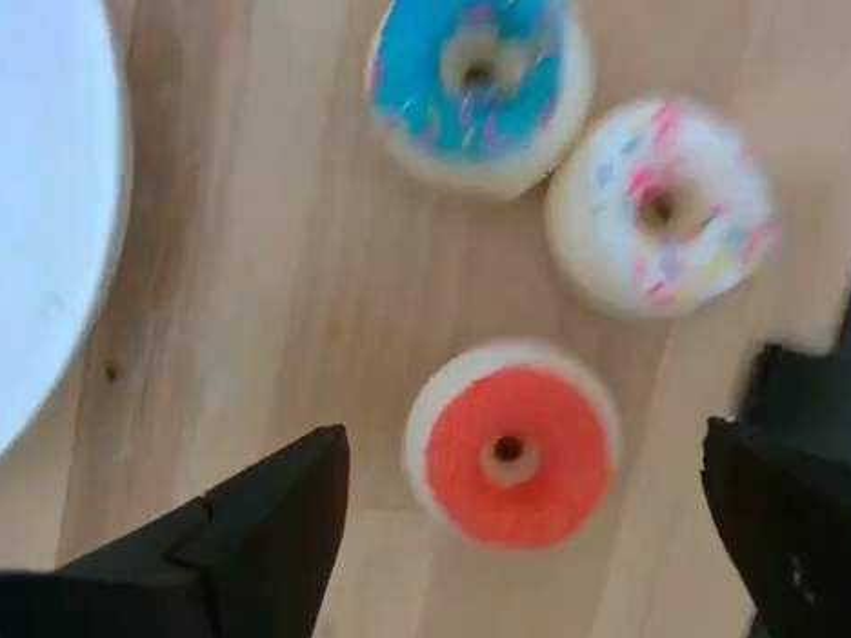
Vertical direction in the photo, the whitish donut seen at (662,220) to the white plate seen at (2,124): up.
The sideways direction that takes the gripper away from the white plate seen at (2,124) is right.
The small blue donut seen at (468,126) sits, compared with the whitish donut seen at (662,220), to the left in the photo.
